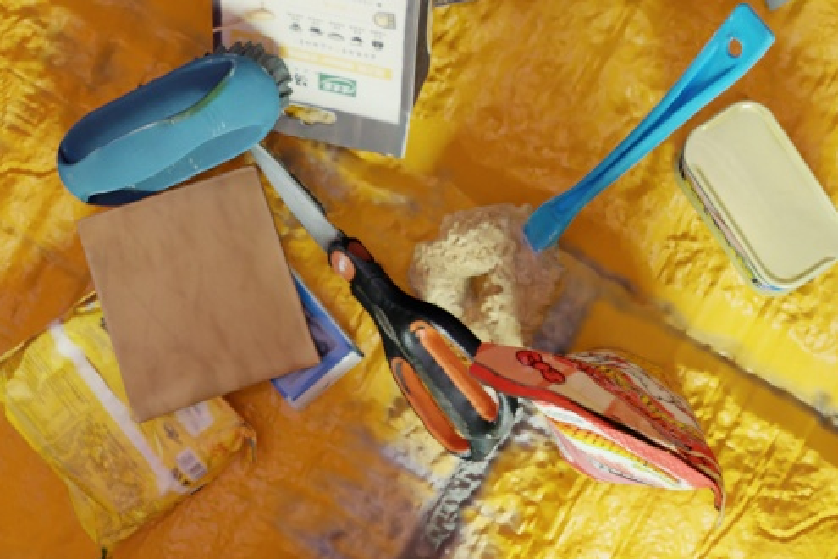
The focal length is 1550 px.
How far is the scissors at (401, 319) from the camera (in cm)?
84.4
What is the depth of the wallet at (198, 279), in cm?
82.8
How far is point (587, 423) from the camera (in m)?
0.716
